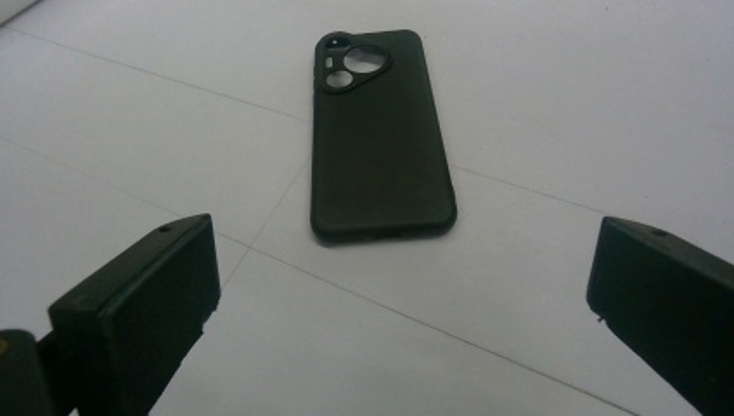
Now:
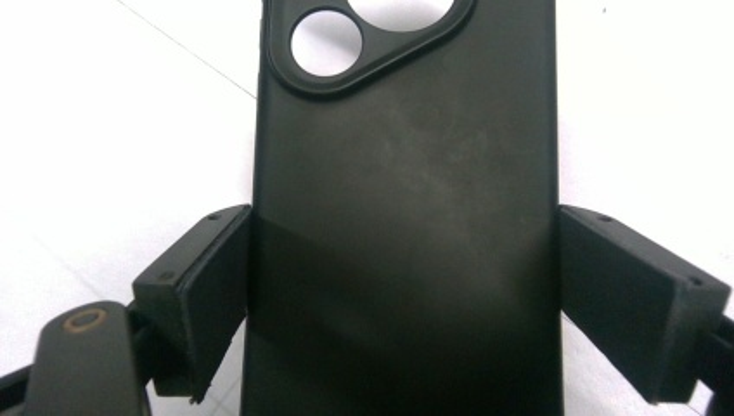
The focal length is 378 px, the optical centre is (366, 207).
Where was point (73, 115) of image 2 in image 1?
[148, 132]
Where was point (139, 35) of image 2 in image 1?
[184, 92]
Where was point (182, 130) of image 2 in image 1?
[214, 127]
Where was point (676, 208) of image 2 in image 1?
[482, 107]
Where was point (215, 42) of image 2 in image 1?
[228, 87]
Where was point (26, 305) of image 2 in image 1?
[124, 227]
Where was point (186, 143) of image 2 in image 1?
[216, 132]
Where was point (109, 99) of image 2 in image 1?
[169, 121]
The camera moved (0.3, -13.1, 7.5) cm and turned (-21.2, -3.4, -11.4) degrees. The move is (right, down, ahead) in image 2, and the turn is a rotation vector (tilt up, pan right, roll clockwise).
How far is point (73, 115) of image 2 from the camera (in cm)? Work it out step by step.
In image 1: (148, 132)
Lens distortion: small
Corrected for the turn = (148, 132) rotated by (21.2, 3.4, 11.4) degrees = (177, -76)
Disparity in y = -76 - 115 = -191 px
Pixels from centre = -76 - 207 = -283 px
Depth = (focal length · move down - pixels from centre · move ahead) / disparity = (378 · (-13.1) - (-283) · 7.5) / (-191) = (-4951.8 - (-2122.5)) / (-191) = -2829.3 / (-191) = 14.8 cm
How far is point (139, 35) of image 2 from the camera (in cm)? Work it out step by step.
In image 1: (184, 92)
Lens distortion: small
Corrected for the turn = (184, 92) rotated by (21.2, 3.4, 11.4) degrees = (219, -125)
Disparity in y = -125 - 35 = -160 px
Pixels from centre = -125 - 207 = -332 px
Depth = (focal length · move down - pixels from centre · move ahead) / disparity = (378 · (-13.1) - (-332) · 7.5) / (-160) = (-4951.8 - (-2490)) / (-160) = -2461.8 / (-160) = 15.4 cm
